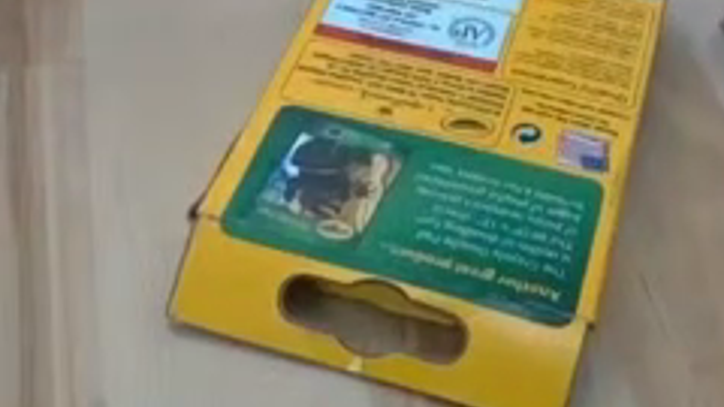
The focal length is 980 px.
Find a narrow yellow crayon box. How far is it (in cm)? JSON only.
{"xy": [411, 203], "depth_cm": 17.2}
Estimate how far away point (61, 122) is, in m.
0.196
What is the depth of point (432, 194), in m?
0.173
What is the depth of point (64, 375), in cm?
16.2
